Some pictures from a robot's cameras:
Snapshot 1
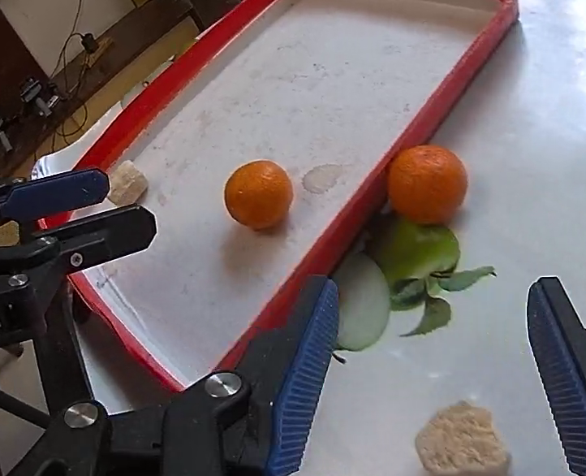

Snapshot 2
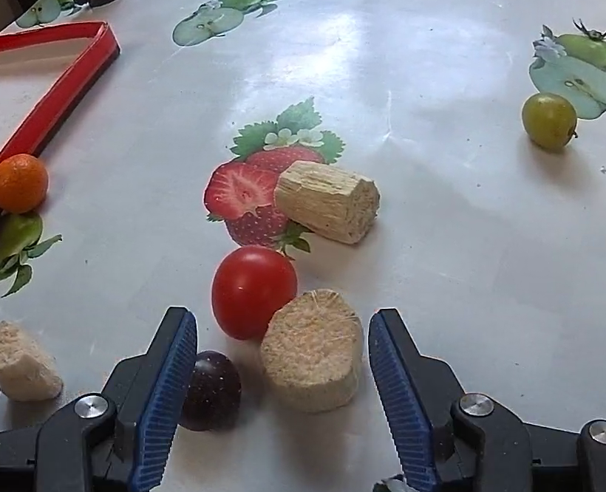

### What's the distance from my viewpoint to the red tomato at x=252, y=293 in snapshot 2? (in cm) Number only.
15.2

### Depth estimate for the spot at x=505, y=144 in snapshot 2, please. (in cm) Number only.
19.9

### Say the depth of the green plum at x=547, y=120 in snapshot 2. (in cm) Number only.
18.0

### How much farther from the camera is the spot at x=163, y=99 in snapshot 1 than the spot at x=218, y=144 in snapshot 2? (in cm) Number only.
13.1

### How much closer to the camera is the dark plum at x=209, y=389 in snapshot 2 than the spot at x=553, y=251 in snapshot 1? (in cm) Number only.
4.9

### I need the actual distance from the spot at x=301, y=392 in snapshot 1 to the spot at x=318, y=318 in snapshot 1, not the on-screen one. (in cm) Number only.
2.0

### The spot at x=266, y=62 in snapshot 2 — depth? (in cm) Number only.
26.9

